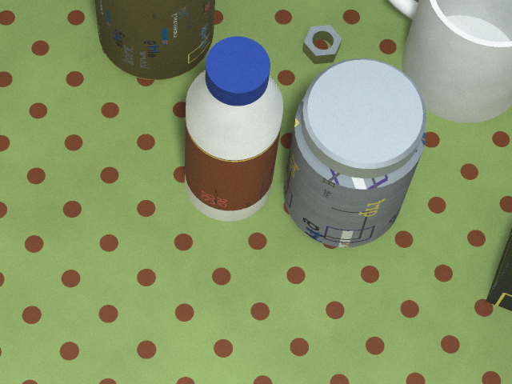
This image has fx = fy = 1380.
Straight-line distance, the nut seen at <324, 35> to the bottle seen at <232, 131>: 15.7 centimeters.
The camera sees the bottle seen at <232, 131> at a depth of 66.0 centimeters.
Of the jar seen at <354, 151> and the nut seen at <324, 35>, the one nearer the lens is the jar.
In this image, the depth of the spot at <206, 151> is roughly 68.0 centimeters.
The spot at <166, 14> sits 71.6 centimeters from the camera.
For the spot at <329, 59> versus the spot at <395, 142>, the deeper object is the spot at <329, 59>.
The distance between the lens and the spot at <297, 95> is 78.5 centimeters.
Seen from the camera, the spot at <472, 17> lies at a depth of 80.7 centimeters.
